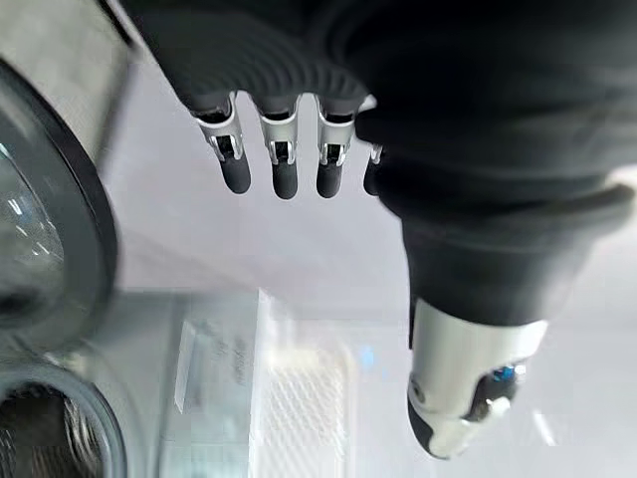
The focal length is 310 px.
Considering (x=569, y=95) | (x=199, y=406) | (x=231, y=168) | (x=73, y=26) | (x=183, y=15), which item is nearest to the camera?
(x=569, y=95)

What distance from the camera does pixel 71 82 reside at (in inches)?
36.82

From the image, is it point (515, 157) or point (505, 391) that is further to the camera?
point (505, 391)

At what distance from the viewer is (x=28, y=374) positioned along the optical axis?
454mm

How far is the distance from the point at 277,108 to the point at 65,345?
1.652 feet

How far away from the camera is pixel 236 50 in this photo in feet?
0.224

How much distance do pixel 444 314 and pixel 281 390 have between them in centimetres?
48.5

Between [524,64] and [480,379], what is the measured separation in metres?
0.058

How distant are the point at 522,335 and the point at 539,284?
0.039 feet

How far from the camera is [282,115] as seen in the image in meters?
0.150

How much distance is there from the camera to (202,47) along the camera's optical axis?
0.070m

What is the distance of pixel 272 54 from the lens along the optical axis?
0.218 ft

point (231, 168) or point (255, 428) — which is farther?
point (255, 428)

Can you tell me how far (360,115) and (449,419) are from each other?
74mm

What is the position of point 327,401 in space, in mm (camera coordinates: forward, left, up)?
(491, -3, -226)

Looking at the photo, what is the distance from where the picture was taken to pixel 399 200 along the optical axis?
0.062 metres

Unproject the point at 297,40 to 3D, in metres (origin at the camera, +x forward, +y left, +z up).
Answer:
(0.059, 0.006, 0.041)

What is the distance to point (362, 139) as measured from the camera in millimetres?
66

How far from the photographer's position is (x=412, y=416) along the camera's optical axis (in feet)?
0.298

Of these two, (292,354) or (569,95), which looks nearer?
(569,95)

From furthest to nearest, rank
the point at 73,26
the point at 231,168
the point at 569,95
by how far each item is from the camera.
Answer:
the point at 73,26 → the point at 231,168 → the point at 569,95

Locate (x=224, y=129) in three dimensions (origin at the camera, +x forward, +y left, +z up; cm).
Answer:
(16.9, 5.5, 7.0)
